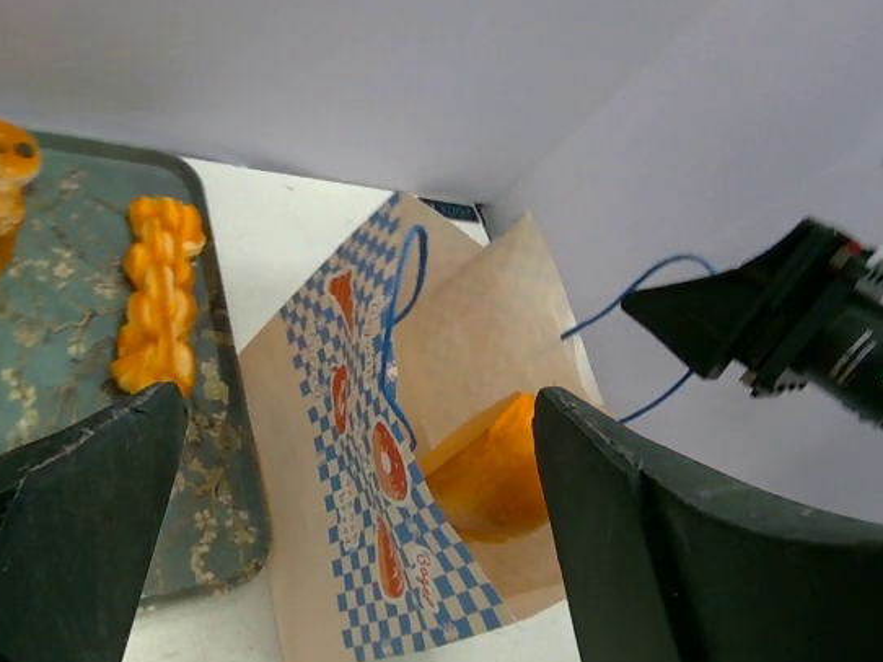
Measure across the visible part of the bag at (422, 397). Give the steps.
Actual size ≈ 27.1 cm
Edges: (394, 194), (456, 640)
Size in pixels = √((456 − 394)² + (640 − 194)²) = 450 px
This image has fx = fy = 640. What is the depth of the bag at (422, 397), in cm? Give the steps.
Distance from the camera = focal length × actual size / size in pixels = 640 × 27.1 / 450 = 38.5 cm
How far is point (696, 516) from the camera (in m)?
0.073
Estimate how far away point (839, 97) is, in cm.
63.8
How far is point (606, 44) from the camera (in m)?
0.750
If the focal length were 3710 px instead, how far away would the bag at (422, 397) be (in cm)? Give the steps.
Distance from the camera = focal length × actual size / size in pixels = 3710 × 27.1 / 450 = 223.4 cm
